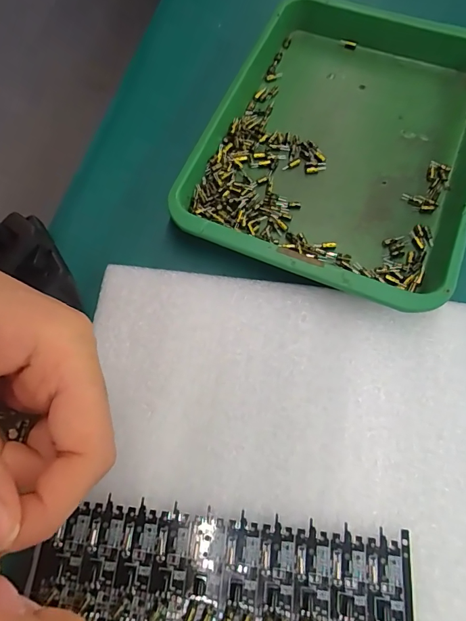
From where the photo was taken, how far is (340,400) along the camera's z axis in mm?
213

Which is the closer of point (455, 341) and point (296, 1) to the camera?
point (455, 341)

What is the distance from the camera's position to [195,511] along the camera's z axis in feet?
0.646

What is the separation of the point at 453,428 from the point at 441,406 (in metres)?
0.011

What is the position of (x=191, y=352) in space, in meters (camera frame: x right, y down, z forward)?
(-0.023, 0.022, 0.221)

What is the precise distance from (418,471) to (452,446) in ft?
0.070

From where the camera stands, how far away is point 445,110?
273 mm

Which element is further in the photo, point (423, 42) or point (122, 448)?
point (423, 42)

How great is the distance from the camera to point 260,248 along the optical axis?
0.219 meters

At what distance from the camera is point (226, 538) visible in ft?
0.633

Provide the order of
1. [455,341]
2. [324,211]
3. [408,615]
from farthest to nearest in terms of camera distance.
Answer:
[324,211] > [455,341] > [408,615]

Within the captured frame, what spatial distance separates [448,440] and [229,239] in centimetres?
15.0

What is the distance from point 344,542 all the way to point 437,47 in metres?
0.321

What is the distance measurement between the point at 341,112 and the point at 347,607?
0.284 metres

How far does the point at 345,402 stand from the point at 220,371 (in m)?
0.067

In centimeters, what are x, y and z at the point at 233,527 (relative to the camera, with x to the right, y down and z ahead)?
(0.0, 9.9, 19.5)

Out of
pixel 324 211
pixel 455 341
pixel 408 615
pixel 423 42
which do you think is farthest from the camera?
pixel 423 42

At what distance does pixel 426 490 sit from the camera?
200 millimetres

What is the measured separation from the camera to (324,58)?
29.4cm

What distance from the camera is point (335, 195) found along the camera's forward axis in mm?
251

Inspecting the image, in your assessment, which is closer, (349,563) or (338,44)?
(349,563)

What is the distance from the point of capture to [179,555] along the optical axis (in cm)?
19.1

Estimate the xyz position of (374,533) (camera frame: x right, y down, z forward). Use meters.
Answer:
(0.064, 0.100, 0.194)
